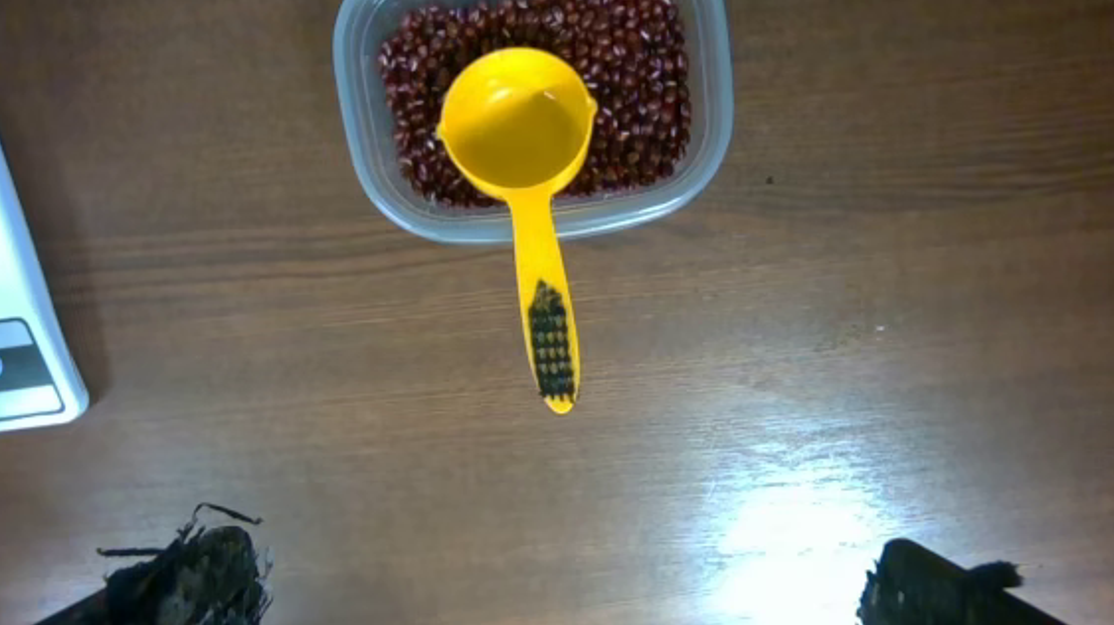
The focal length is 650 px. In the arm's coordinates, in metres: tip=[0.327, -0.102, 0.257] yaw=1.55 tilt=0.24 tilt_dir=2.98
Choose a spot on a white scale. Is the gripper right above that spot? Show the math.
White scale: pixel (10, 374)
Going straight down, the gripper lands at: (558, 338)
Error right in the picture ≈ -0.293 m
Error up in the picture ≈ -0.038 m
Picture right, in the arm's axes = (cos(yaw), sin(yaw)) = (cos(1.55), sin(1.55)) = (0.021, 1.000)
Picture up, in the arm's axes = (-sin(yaw), cos(yaw)) = (-1.000, 0.021)
Move = error right × picture right + error up × picture up = -0.293 × (0.021, 1.000) + (-0.038) × (-1.000, 0.021) = (0.032, -0.294) m
New position = tip + move = (0.327, -0.102) + (0.032, -0.294) = (0.359, -0.396) m
Distance to move = √(0.032² + (-0.294)²) = 0.296 m
Lined up (within 0.02 m)? 0.296 ≥ 0.02, so no
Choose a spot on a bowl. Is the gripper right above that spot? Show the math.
Bowl: pixel (363, 16)
Going straight down, the gripper lands at: (558, 338)
Error right in the picture ≈ -0.079 m
Error up in the picture ≈ 0.127 m
Picture right, in the arm's axes = (cos(yaw), sin(yaw)) = (cos(1.55), sin(1.55)) = (0.021, 1.000)
Picture up, in the arm's axes = (-sin(yaw), cos(yaw)) = (-1.000, 0.021)
Move = error right × picture right + error up × picture up = -0.079 × (0.021, 1.000) + 0.127 × (-1.000, 0.021) = (-0.129, -0.076) m
New position = tip + move = (0.327, -0.102) + (-0.129, -0.076) = (0.198, -0.178) m
Distance to move = √((-0.129)² + (-0.076)²) = 0.150 m
Lined up (within 0.02 m)? 0.150 ≥ 0.02, so no
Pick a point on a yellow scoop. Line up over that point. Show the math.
Yellow scoop: pixel (521, 107)
Going straight down, the gripper lands at: (558, 338)
Error right in the picture ≈ -0.016 m
Error up in the picture ≈ 0.095 m
Picture right, in the arm's axes = (cos(yaw), sin(yaw)) = (cos(1.55), sin(1.55)) = (0.021, 1.000)
Picture up, in the arm's axes = (-sin(yaw), cos(yaw)) = (-1.000, 0.021)
Move = error right × picture right + error up × picture up = -0.016 × (0.021, 1.000) + 0.095 × (-1.000, 0.021) = (-0.095, -0.014) m
New position = tip + move = (0.327, -0.102) + (-0.095, -0.014) = (0.232, -0.116) m
Distance to move = √((-0.095)² + (-0.014)²) = 0.096 m
Lined up already (within 0.02 m)? 0.096 ≥ 0.02, so no
